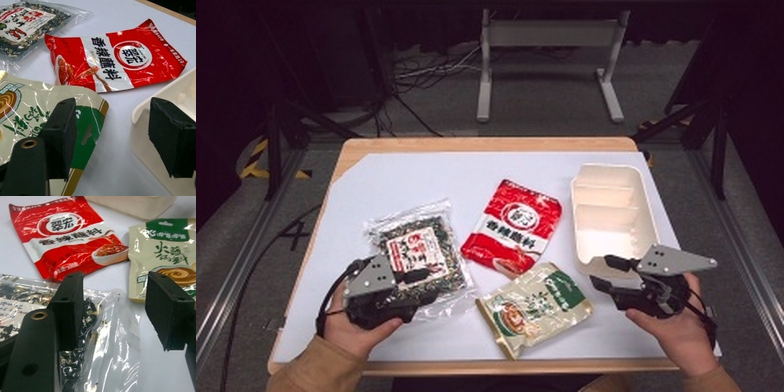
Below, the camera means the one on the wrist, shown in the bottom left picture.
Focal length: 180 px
Seen from the camera, the red packet near column 66, row 241 lies at a depth of 291 mm.
The direct distance between the red packet near column 66, row 241 and the beige-and-green packet near column 176, row 257 works out to 174 mm.
The distance from the camera to the beige-and-green packet near column 176, row 257 is 259 mm.
